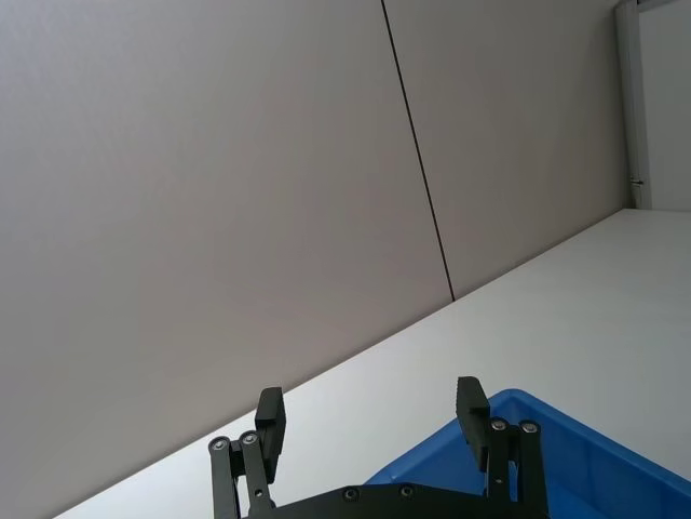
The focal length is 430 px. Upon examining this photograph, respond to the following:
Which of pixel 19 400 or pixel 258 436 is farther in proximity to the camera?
pixel 19 400

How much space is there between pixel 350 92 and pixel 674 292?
475 millimetres

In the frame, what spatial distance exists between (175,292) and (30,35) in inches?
10.99

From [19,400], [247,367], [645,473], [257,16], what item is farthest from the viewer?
[247,367]

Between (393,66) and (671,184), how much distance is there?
1.708 ft

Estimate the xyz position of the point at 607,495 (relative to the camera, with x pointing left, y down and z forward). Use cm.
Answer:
(-17.4, 16.2, 28.2)

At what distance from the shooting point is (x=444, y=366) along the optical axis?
0.514m

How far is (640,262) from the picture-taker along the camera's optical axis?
2.000ft

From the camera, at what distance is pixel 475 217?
0.662m

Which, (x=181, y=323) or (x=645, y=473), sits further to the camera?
(x=181, y=323)

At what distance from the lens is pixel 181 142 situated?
461mm

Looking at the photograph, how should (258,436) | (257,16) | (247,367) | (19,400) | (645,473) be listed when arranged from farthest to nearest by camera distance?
(247,367) > (257,16) > (19,400) > (645,473) > (258,436)

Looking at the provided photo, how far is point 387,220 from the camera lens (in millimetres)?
592

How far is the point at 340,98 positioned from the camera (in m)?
0.536

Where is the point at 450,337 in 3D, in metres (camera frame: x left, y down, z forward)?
(-0.137, 0.112, 0.566)

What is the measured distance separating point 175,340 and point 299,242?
0.605 ft

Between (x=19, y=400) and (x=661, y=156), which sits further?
(x=661, y=156)

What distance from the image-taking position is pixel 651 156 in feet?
2.347

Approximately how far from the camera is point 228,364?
0.518 meters

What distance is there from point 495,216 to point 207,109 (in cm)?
45.5

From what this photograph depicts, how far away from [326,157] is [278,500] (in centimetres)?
38.1

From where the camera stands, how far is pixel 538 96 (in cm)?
67.4

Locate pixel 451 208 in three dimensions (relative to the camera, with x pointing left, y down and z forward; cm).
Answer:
(-15.7, -6.8, 63.9)
